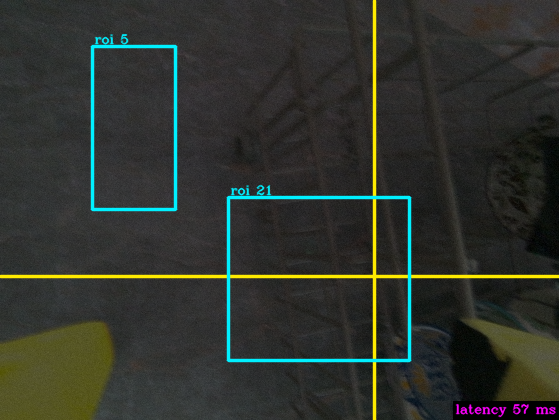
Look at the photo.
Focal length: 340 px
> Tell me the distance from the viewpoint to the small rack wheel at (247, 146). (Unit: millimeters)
322 millimeters
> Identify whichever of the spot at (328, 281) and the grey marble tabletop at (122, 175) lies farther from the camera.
The spot at (328, 281)
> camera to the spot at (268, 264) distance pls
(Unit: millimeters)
357 millimeters
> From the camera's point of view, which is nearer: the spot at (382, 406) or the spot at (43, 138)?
The spot at (43, 138)
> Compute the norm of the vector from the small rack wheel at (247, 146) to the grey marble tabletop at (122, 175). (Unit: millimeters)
118 millimeters
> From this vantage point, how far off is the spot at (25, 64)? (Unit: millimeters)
296 millimeters
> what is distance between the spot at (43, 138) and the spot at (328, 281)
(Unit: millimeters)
308 millimeters
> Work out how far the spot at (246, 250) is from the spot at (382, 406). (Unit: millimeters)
239 millimeters
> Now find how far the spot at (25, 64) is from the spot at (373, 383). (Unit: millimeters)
468 millimeters
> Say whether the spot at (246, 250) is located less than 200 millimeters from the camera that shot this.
No
